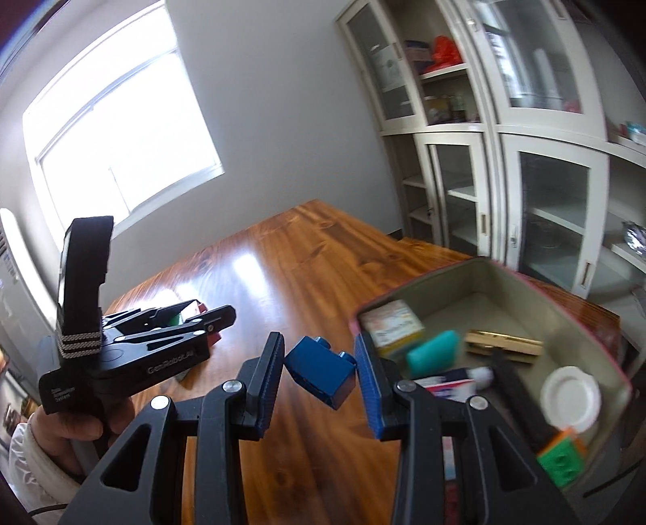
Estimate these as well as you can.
- Which one is closer up, pixel column 358, row 166 or pixel column 387, row 274? Reply in plain English.
- Pixel column 387, row 274, by the look of it.
- Where along the depth axis is pixel column 319, row 253, counting from the camera? Roughly is fine. Reply in plain English.
- It's 0.51 metres away.
- What's the front-to-back distance from pixel column 308, row 374 to pixel column 418, row 292, relative to the camera? Roughly is fine. Reply in plain English.
- Around 0.15 metres, I think.
- Need to know how much deeper pixel column 223, row 187 is than pixel column 376, row 481. Roughly is fine. Reply in plain English.
- 1.12 metres farther.
- How far is pixel column 358, row 166 located from pixel column 319, row 253? Roughly is fine. Reply in plain English.
- It comes to 1.13 metres.
- Distance between pixel column 376, row 481 and pixel column 387, row 274 please
Roughly is fine. Reply in plain English.
- Roughly 0.29 metres.
- What's the length of the vector from pixel column 418, row 292 to pixel column 308, row 374? Roughly is fine. Reply in plain English.
- Just about 0.19 metres.
